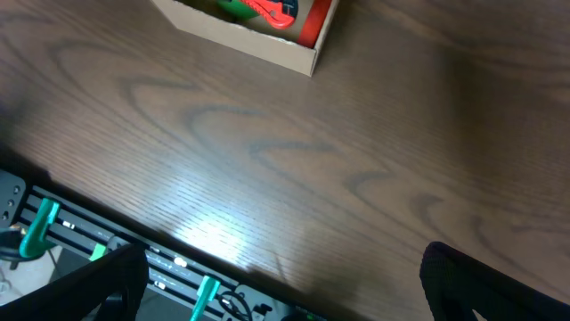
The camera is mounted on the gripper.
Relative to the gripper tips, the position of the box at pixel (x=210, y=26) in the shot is higher.
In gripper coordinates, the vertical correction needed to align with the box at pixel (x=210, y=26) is 73 mm up.
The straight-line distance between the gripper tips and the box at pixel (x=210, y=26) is 300 mm.
